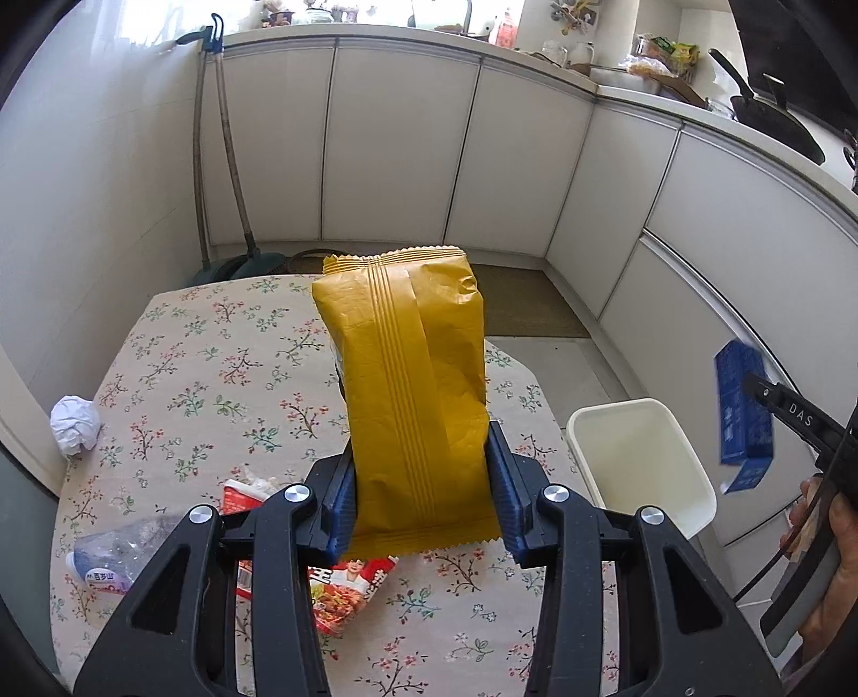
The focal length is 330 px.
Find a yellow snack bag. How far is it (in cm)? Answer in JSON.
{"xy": [413, 386], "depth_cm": 9.6}
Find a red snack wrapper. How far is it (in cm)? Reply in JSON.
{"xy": [344, 595], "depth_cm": 18.4}
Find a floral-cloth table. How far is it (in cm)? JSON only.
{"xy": [226, 343], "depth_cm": 37.0}
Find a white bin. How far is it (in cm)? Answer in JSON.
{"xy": [641, 467], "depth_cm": 45.6}
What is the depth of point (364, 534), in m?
0.092
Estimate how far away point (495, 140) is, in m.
0.837
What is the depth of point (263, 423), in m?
0.314
